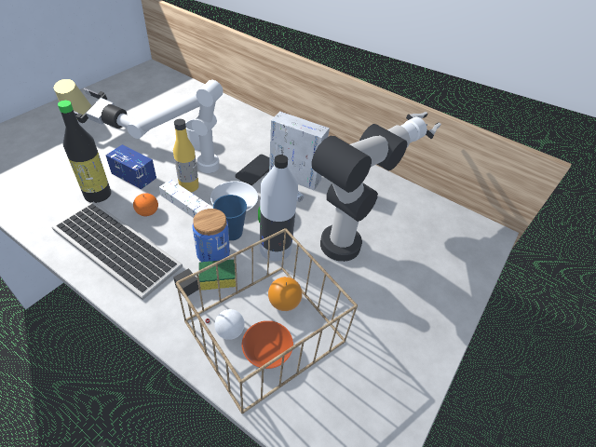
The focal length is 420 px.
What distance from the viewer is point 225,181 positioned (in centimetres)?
131.8

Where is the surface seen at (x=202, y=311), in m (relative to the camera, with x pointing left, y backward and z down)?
(0.227, -0.988, 0.209)

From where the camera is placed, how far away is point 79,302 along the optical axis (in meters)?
1.947

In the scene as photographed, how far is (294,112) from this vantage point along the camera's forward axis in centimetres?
151.3

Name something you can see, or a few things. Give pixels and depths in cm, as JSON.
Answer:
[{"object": "sponge", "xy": [210, 275], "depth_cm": 102.0}, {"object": "bowl", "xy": [266, 343], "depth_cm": 94.9}, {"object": "phone", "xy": [254, 169], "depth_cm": 135.4}, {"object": "bottle", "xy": [184, 158], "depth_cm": 117.6}]

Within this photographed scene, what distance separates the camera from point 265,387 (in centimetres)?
88.4

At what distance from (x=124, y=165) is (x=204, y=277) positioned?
1.529 ft

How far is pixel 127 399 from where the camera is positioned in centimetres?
166.7

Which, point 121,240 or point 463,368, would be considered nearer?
point 121,240

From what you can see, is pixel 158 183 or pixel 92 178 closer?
pixel 92 178

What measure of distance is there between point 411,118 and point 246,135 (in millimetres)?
607

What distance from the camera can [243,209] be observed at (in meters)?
1.130

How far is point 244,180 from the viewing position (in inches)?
51.80

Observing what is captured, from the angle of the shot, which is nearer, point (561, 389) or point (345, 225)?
point (345, 225)

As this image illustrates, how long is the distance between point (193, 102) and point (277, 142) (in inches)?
10.39

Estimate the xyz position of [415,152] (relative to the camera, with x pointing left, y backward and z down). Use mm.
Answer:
(-372, -1313, -225)

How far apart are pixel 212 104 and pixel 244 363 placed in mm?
699

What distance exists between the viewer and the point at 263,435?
82.0 cm
